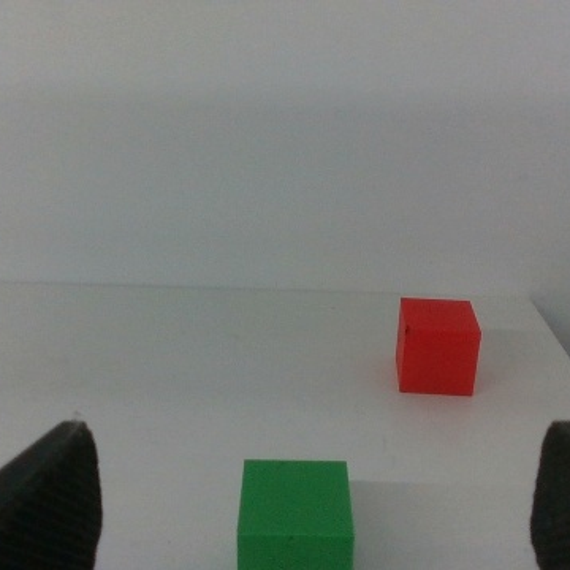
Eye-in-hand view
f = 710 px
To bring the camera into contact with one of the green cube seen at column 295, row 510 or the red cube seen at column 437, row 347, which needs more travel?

the red cube

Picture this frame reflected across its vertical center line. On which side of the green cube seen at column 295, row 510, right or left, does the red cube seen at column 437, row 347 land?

left

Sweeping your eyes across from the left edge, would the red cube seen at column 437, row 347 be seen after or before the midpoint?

after

